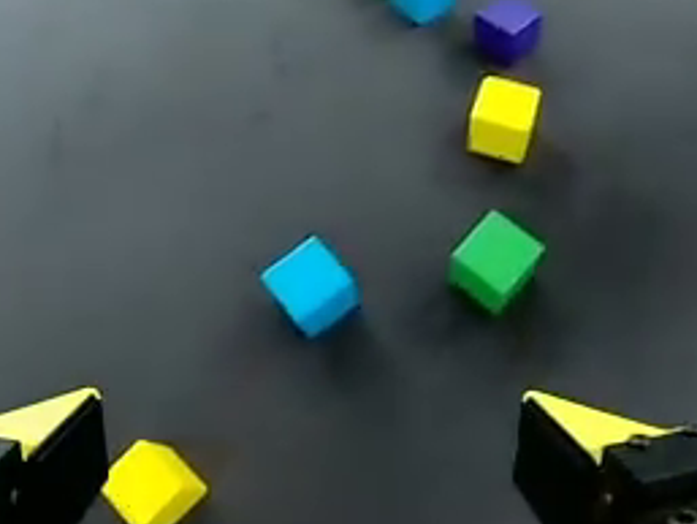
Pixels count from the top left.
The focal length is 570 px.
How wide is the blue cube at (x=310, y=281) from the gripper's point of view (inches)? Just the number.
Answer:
1.3
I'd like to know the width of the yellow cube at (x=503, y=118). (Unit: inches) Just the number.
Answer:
1.3
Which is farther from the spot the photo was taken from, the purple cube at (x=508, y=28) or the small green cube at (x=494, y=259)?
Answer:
purple cube
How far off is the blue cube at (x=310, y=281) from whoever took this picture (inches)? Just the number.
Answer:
10.1
